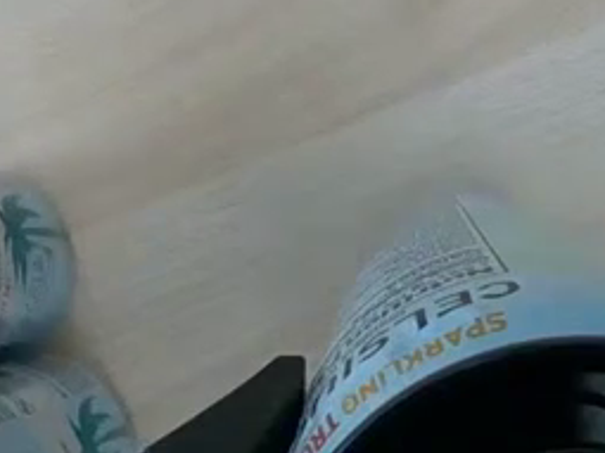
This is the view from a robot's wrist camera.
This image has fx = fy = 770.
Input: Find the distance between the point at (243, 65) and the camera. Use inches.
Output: 9.4 inches.
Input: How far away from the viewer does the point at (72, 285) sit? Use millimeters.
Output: 249 millimeters.
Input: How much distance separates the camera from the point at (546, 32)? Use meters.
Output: 0.219 meters.
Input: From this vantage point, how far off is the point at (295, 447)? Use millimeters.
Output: 83 millimeters.
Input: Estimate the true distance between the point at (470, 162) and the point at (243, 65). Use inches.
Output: 2.9 inches.
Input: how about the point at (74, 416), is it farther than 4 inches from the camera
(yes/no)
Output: Yes.
